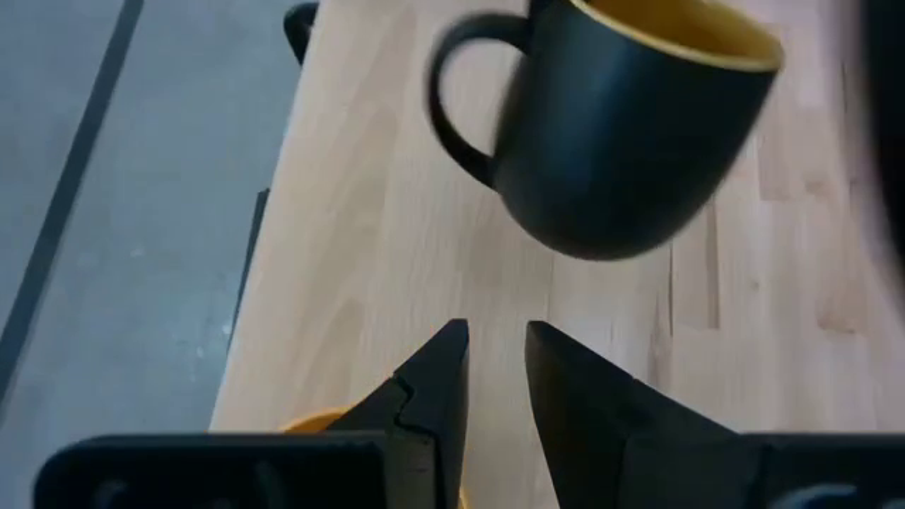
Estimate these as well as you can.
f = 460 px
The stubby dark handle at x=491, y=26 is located 13 cm from the end effector's fingertips.
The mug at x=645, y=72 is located 10 cm from the end effector's fingertips.
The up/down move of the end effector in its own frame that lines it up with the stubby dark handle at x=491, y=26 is 8 cm up.
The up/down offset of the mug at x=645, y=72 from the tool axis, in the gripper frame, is 6 cm up.
